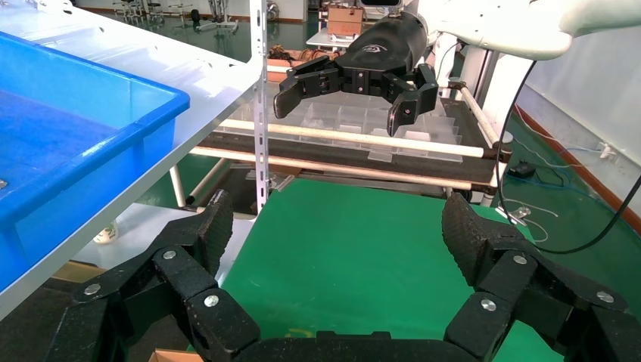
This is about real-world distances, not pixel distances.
(1) What is the direct line distance between pixel <19, 259> and pixel <114, 74>? Tell me briefly.
Solution: Straight-line distance, pixel <19, 259> to pixel <114, 74>: 203mm.
(2) Checking: how far is pixel <553, 72> from pixel <20, 89>? Use a full sentence.
Solution: The segment joining pixel <553, 72> and pixel <20, 89> has a length of 3510mm.
(3) Is pixel <553, 72> less than 1000mm from the camera? Return a boolean.
Solution: false
(4) What's the z-distance of pixel <449, 256> from the camera? Use a full sentence.
Solution: From where the picture was taken, pixel <449, 256> is about 624mm away.
(5) Say which is more distant from the camera: pixel <19, 259> or pixel <114, 74>. Use a full sentence.
Solution: In this photo, of pixel <19, 259> and pixel <114, 74>, the more distant one is pixel <114, 74>.
(6) Tell me how far into the scene pixel <72, 116> sits, measured from the camera. Use a full sentence.
Solution: Along the camera's viewing axis, pixel <72, 116> is 375mm out.
(7) Determine the distance from pixel <449, 256> to pixel <46, 244>. Use a full sentence.
Solution: The real-world distance between pixel <449, 256> and pixel <46, 244> is approximately 599mm.
